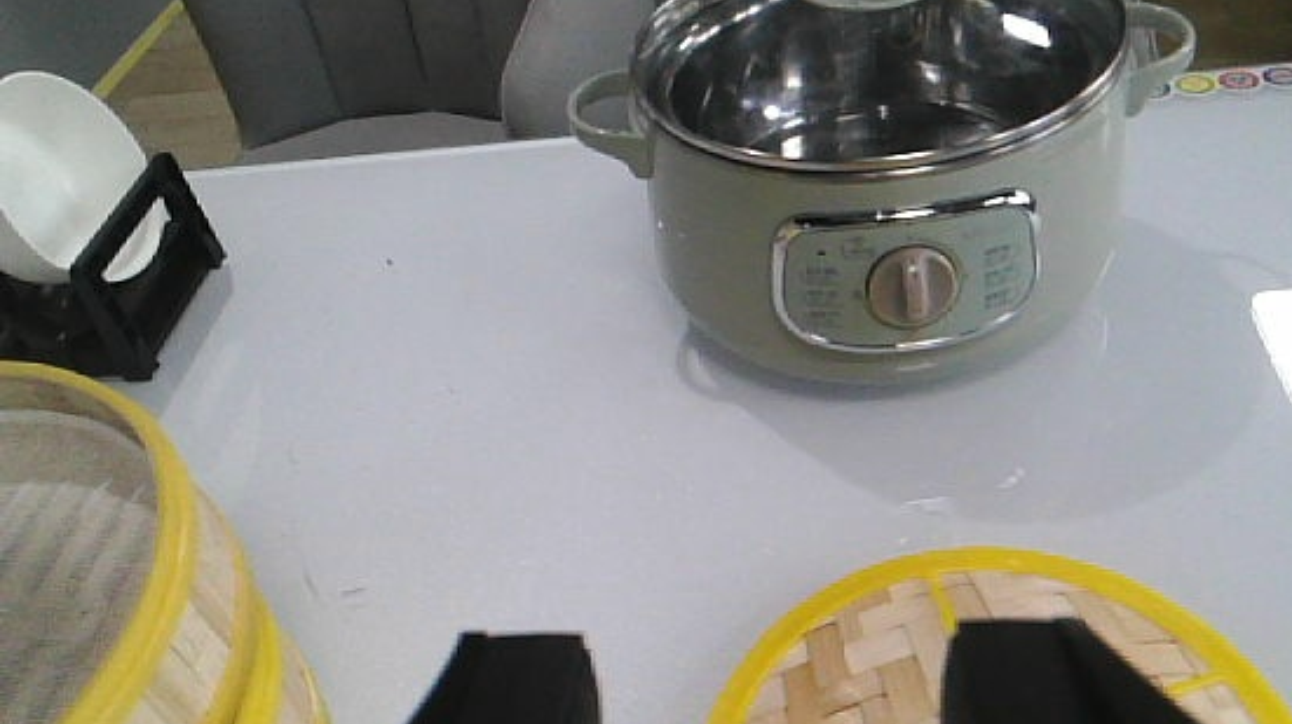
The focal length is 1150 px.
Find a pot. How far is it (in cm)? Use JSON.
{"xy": [826, 179], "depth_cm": 48.6}
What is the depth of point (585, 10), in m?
0.86
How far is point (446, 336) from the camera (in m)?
0.66
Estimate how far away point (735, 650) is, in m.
0.48
